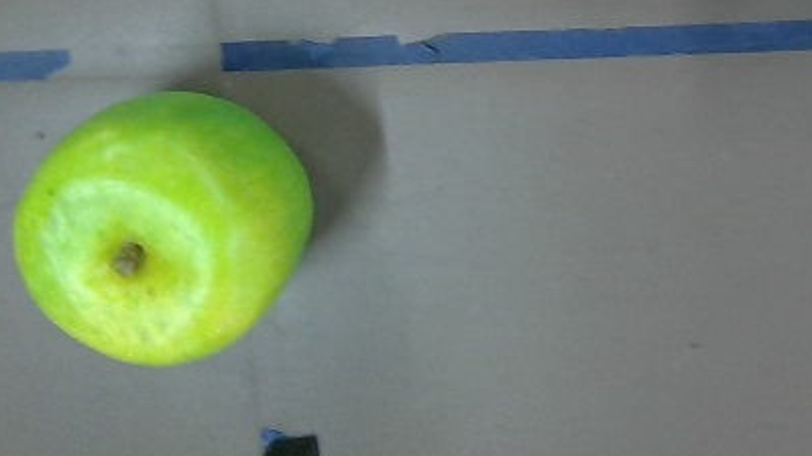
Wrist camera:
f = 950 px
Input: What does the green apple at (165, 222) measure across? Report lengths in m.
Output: I'd put it at 0.075 meters.
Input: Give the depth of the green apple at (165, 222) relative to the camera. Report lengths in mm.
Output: It's about 268 millimeters away.
